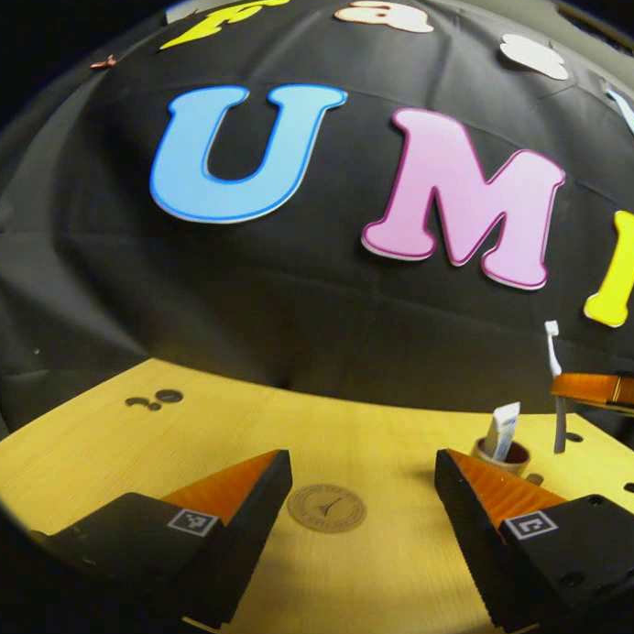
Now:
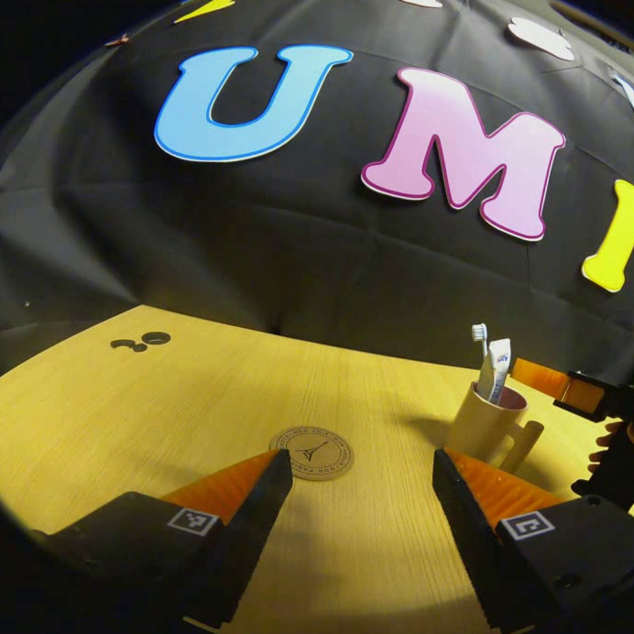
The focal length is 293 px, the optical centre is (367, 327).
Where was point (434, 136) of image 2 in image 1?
[434, 189]
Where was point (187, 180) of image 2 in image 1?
[188, 238]
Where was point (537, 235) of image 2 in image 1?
[539, 283]
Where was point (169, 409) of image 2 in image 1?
[190, 472]
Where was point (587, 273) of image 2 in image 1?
[590, 313]
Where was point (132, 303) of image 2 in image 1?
[142, 356]
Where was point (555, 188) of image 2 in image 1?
[556, 230]
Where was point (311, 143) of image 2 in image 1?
[309, 200]
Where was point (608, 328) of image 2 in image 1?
[613, 361]
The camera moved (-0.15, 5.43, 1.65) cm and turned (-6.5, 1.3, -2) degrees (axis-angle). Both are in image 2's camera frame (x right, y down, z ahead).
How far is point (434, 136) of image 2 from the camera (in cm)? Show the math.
In image 1: (434, 189)
Lens distortion: too large to triangulate
Depth by eye ≈ 37.1 cm
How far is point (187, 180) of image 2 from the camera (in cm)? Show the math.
In image 1: (188, 238)
Lens distortion: too large to triangulate
Depth by eye ≈ 36.1 cm
